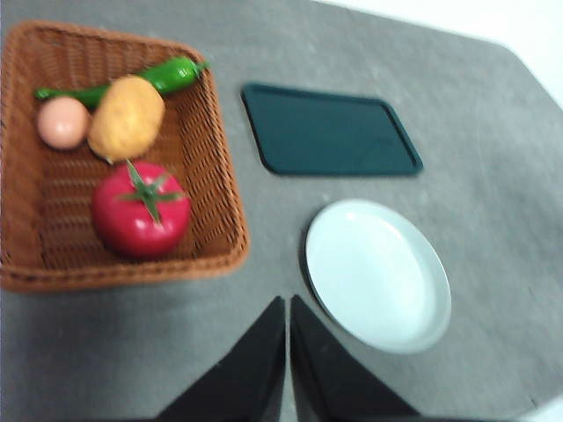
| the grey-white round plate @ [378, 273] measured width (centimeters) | 19.0 |
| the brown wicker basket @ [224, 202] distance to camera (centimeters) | 37.9 |
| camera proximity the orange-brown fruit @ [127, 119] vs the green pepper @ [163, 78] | orange-brown fruit |
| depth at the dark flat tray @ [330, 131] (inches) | 23.0 |
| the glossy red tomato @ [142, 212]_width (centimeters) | 7.7 |
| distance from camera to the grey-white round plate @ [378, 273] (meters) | 0.470 |
